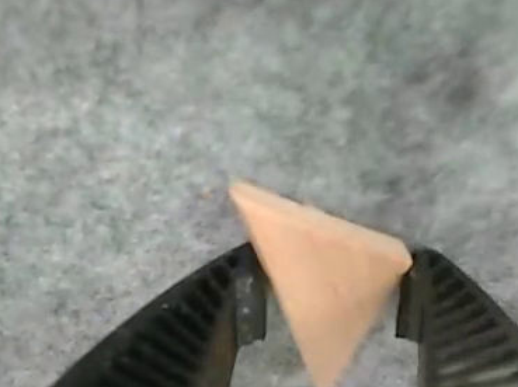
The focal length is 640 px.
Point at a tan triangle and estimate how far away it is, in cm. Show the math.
Location: (334, 269)
Endpoints: (275, 291), (395, 238)
Size in the image = √((395 − 275)² + (291 − 238)²) = 131 px
Physical size ≈ 2.5 cm
Depth = focal length × physical size / size in the image = 640 × 2.5 / 131 = 12.2 cm
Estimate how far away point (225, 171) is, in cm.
11.7
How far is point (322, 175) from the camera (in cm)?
11.8
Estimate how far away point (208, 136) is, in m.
0.113
